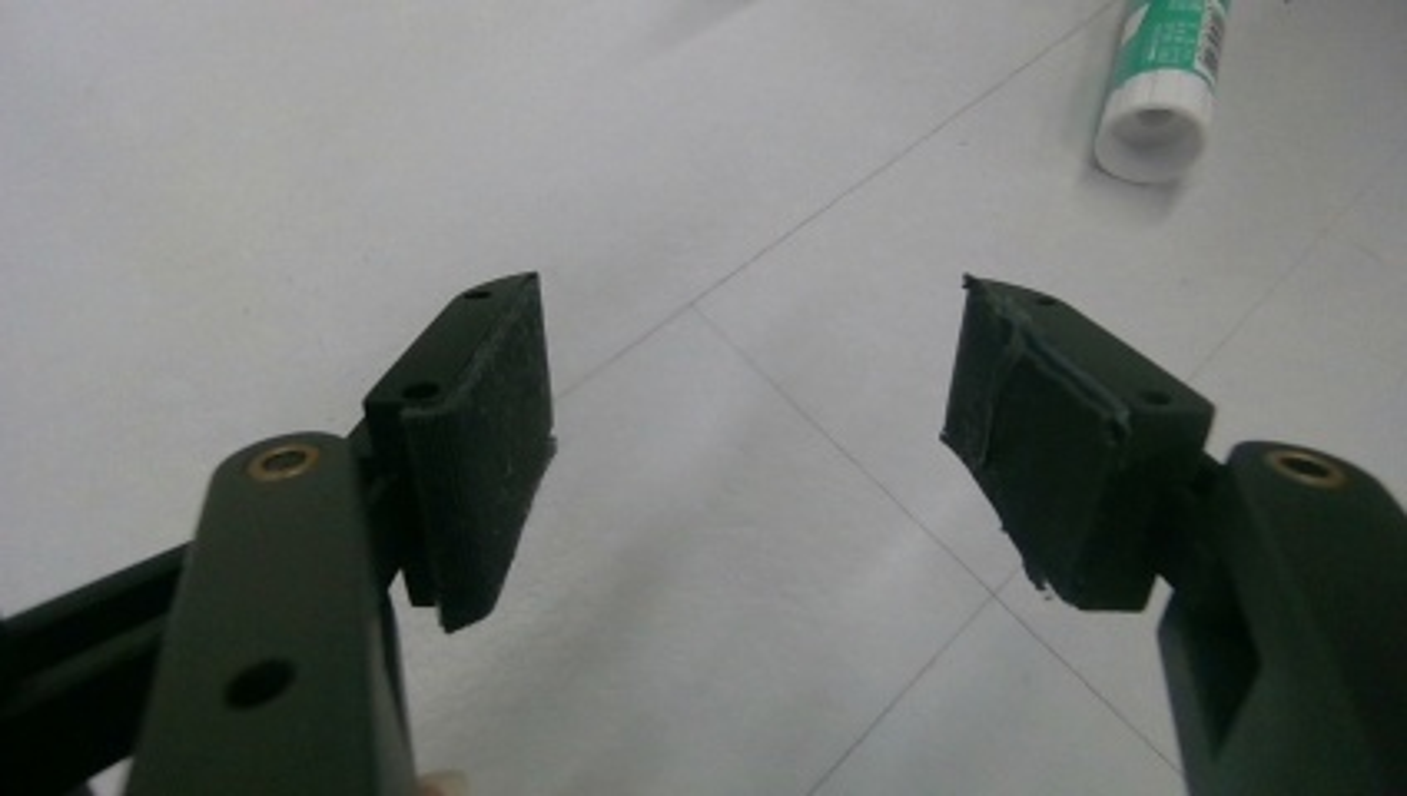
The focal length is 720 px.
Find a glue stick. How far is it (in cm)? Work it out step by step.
Position in the image: (1163, 84)
Opposite edges: (1109, 74), (1212, 100)
Span in pixels = sqrt((1212 - 1109)^2 + (100 - 74)^2) = 106 px
True span: about 2.6 cm
Distance = focal length * true span / span in pixels = 720 * 2.6 / 106 = 17.7 cm
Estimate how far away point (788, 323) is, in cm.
17.3
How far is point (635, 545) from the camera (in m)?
0.15
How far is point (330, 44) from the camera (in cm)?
21.6
